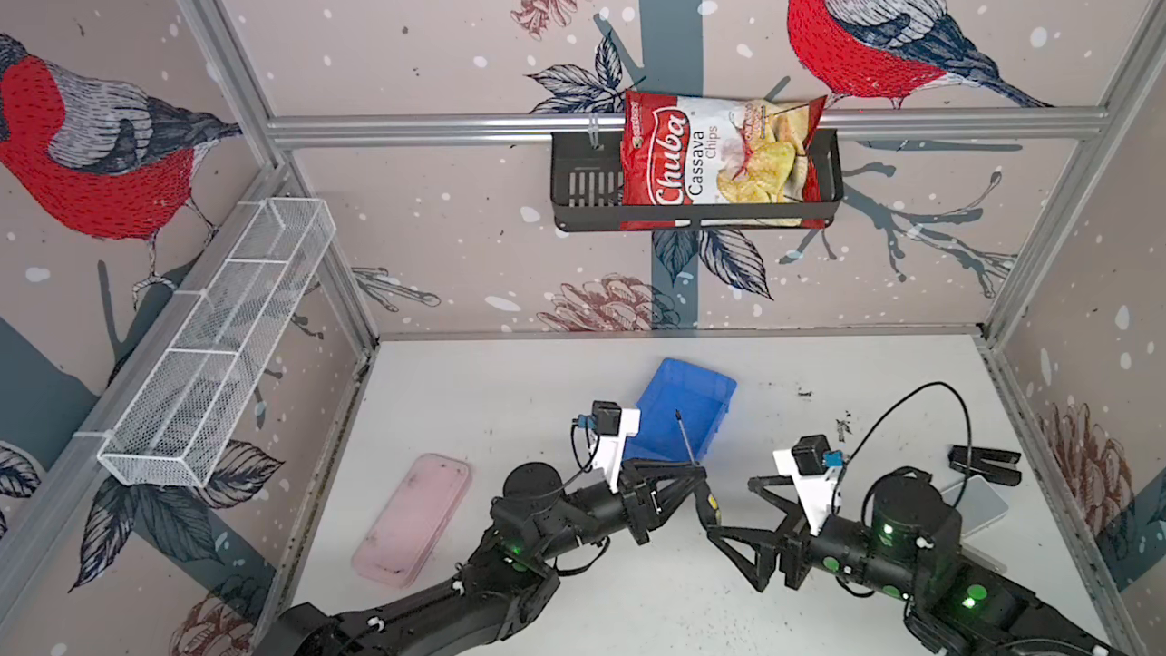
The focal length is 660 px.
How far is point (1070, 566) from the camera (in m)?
0.94
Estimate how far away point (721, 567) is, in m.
0.94
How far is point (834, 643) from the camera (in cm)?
86.7
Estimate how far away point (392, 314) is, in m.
1.24
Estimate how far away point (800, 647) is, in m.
0.87
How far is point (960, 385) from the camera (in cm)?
116.7
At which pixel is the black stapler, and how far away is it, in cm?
(991, 465), 102.1 cm
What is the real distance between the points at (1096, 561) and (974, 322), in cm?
48.0
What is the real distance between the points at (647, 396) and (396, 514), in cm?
42.4
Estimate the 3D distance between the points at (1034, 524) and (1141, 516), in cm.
13.0
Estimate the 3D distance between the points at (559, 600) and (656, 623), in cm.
13.8
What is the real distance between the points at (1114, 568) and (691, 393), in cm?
68.7
